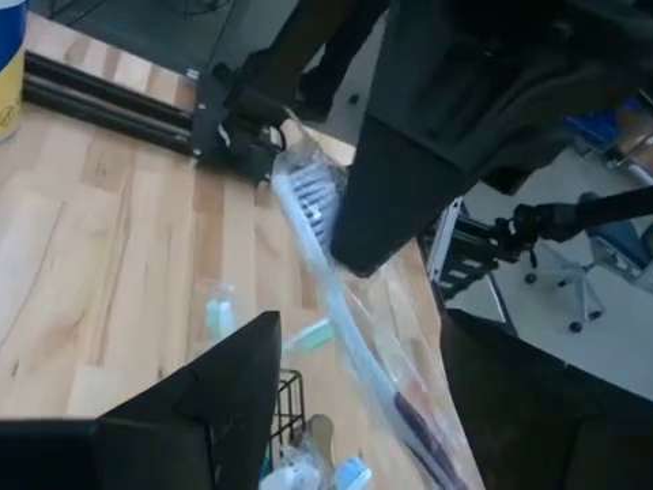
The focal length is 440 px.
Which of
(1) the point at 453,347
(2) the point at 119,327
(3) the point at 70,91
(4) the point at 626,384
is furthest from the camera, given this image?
(4) the point at 626,384

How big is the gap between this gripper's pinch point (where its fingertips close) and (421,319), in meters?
0.591

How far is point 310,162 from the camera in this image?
0.398ft

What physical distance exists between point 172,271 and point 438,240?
45.2 cm

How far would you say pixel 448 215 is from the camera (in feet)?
2.465

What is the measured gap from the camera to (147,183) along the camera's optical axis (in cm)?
55.8

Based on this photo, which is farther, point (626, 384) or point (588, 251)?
point (588, 251)

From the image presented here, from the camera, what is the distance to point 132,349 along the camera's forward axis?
0.425 m

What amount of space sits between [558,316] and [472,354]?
3028 mm

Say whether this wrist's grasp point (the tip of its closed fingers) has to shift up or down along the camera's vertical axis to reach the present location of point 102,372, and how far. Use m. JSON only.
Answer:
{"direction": "down", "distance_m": 0.096}

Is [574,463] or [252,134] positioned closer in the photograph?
[574,463]

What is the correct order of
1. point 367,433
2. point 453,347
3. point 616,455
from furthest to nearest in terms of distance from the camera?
point 367,433
point 453,347
point 616,455

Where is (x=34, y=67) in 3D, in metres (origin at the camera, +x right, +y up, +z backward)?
(-0.368, 0.224, -0.553)

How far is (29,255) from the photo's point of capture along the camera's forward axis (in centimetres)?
42.8

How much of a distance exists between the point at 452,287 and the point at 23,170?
0.792 m

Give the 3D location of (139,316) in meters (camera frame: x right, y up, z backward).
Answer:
(-0.191, -0.073, -0.449)

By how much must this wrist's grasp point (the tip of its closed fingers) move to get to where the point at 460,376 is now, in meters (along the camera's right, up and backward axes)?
(0.019, -0.008, 0.015)

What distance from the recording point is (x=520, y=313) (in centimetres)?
252.2

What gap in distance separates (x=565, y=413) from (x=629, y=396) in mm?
11

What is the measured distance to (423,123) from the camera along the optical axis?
0.359 ft

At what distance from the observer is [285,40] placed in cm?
48.3

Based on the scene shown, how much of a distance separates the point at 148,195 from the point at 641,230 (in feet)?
10.270

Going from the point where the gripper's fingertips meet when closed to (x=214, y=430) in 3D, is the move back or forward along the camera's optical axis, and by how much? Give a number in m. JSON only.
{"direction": "back", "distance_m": 0.051}

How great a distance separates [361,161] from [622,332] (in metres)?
3.634

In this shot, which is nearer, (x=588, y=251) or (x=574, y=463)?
(x=574, y=463)

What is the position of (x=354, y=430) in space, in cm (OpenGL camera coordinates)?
(3.2, -21.2, -49.9)

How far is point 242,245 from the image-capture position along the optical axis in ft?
1.903
